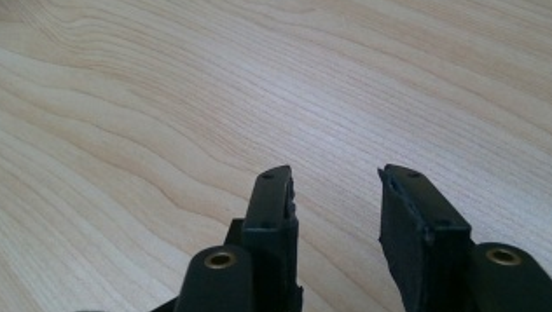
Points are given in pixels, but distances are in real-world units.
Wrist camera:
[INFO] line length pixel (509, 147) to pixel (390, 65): 7 cm
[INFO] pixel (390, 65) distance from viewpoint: 18 cm
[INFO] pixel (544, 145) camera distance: 15 cm
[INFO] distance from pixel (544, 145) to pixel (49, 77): 26 cm
